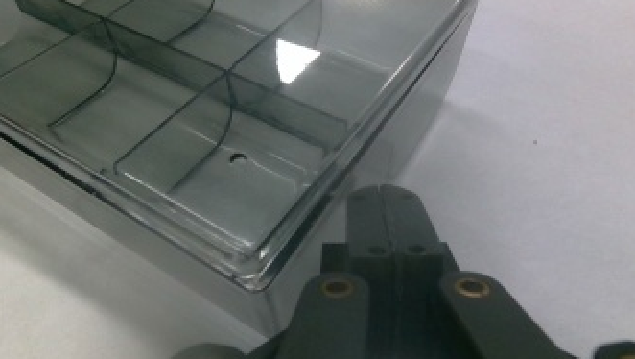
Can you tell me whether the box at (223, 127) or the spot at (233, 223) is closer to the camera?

The spot at (233, 223)

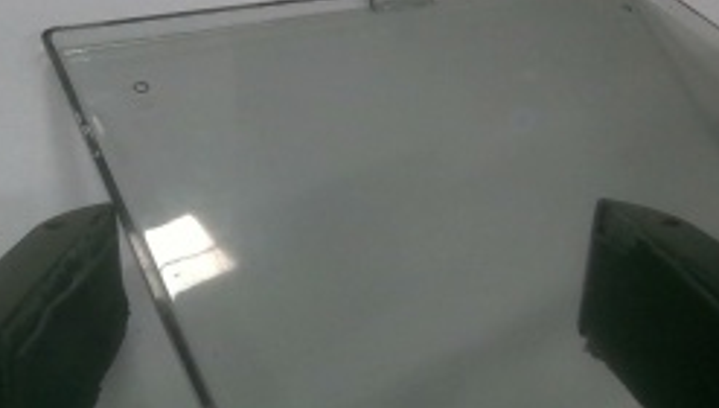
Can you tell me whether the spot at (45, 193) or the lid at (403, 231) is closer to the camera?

The spot at (45, 193)

